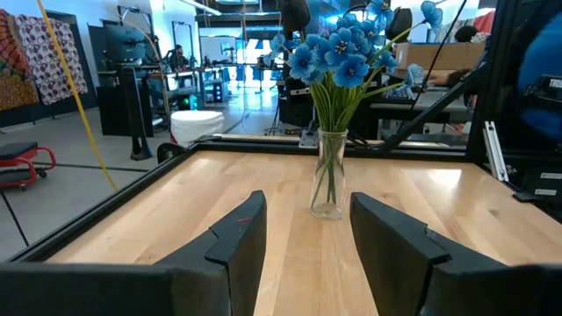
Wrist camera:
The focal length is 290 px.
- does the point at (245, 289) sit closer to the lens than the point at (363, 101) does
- yes
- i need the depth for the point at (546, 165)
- 68.0 centimetres
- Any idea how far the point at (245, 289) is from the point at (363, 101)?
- 113.0 centimetres
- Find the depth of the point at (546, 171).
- 68.5 centimetres
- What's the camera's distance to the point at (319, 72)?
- 31.5 centimetres
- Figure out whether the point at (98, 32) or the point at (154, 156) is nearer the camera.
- the point at (154, 156)
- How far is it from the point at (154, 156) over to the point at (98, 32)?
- 273.4 centimetres
